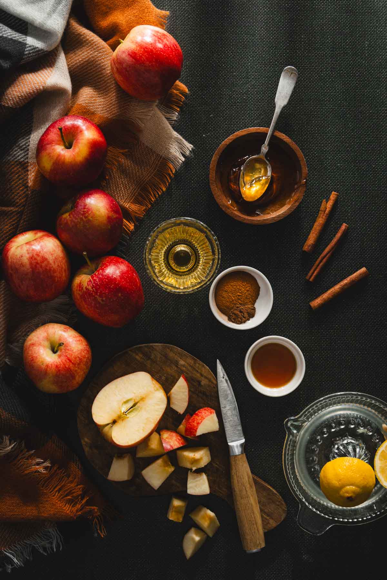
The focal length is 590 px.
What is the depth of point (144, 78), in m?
0.59
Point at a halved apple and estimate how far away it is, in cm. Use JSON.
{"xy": [129, 408], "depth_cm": 60.8}
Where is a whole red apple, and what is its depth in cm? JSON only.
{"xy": [147, 62], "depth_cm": 58.5}
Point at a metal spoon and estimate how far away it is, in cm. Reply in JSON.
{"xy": [260, 163], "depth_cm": 62.2}
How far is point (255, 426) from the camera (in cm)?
64.8
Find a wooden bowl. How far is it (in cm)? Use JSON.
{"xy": [279, 181], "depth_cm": 63.4}
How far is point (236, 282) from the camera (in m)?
0.63
